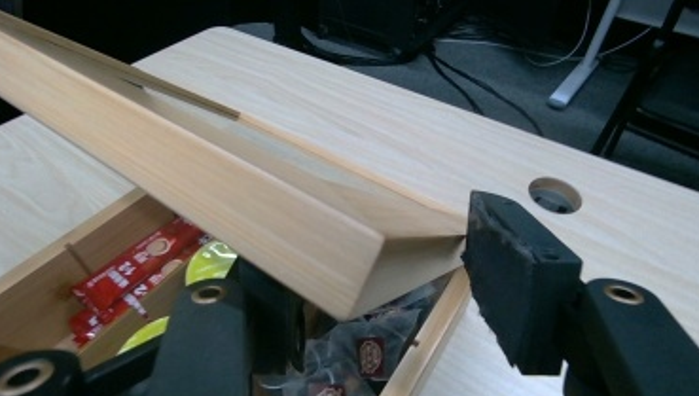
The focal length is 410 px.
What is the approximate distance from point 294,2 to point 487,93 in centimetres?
85.7

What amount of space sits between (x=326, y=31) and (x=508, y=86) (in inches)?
33.65

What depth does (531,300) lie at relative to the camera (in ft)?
0.23

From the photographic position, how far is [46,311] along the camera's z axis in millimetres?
262

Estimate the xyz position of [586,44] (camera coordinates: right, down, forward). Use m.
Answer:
(1.072, -0.696, 1.835)

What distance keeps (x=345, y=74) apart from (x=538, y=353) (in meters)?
0.51

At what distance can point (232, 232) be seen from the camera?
64 millimetres

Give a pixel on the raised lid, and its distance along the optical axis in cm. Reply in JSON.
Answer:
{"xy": [190, 175], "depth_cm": 6.5}

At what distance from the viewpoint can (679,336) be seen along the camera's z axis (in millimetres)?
55

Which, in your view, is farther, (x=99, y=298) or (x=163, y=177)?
(x=99, y=298)

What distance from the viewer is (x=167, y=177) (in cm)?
6.8

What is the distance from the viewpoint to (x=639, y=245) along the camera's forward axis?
35.6cm

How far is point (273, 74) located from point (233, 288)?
515 millimetres

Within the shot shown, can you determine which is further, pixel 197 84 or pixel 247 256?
pixel 197 84

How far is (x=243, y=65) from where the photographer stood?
0.56m

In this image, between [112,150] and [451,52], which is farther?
[451,52]

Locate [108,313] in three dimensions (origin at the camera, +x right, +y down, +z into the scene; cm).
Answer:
(-14.9, 7.1, 25.5)

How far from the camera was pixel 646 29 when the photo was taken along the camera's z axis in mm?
1681
